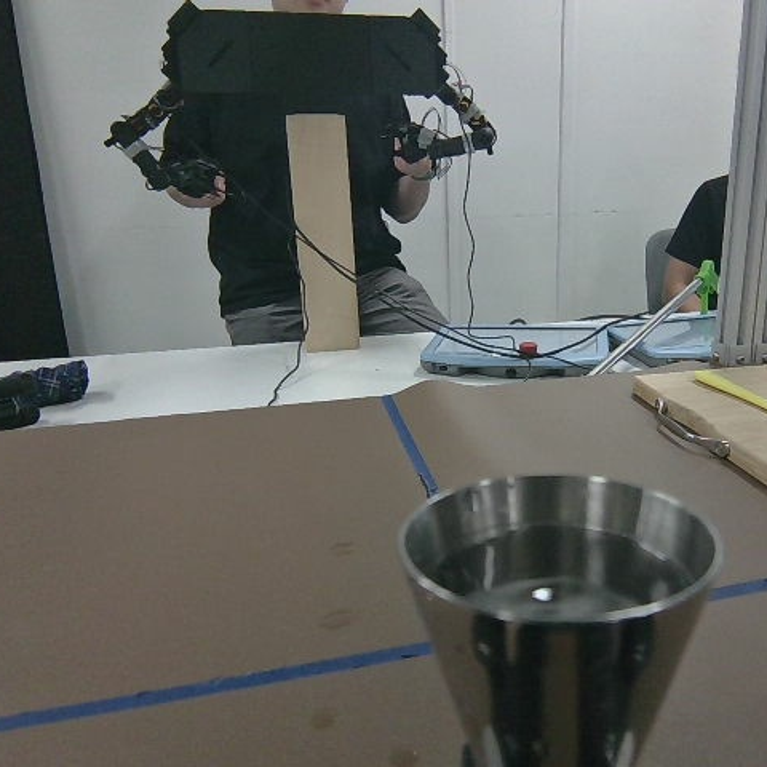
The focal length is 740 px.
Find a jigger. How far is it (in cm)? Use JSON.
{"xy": [560, 587], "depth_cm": 22.1}
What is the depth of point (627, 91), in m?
2.675
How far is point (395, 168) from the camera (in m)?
1.654
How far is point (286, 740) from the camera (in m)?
0.307
